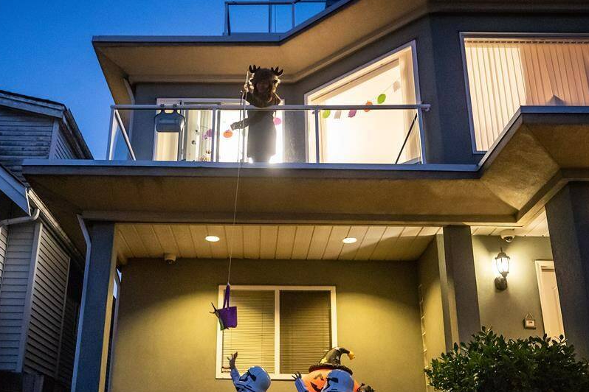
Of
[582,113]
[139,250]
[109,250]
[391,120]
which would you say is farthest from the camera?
[391,120]

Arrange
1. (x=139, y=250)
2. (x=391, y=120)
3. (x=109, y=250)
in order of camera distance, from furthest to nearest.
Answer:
(x=391, y=120) → (x=139, y=250) → (x=109, y=250)

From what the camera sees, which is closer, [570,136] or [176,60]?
[570,136]

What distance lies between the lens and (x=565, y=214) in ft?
22.3

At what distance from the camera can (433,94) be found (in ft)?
27.6

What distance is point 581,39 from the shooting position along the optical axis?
8904 millimetres

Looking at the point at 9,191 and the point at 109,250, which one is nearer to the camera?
the point at 109,250

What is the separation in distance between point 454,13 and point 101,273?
5.90m

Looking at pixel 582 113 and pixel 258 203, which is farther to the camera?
pixel 258 203

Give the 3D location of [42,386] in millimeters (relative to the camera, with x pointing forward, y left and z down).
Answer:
(8912, 3764, 2847)

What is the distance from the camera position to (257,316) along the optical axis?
920 cm

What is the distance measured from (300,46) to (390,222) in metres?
3.40

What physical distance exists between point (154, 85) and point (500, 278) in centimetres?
612

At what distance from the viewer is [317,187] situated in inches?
291

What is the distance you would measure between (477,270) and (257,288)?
10.4ft

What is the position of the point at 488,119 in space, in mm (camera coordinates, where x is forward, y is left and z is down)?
(8427, -2531, -990)

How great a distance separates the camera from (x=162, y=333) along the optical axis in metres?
8.98

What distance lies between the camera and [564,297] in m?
6.73

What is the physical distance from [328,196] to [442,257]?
166 cm

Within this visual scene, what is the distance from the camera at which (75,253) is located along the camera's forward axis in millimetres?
11626

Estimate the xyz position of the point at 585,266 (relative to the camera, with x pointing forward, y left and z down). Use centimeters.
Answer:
(641, -290, 71)

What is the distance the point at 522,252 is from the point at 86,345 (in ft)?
18.7

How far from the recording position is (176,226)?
8.12 meters
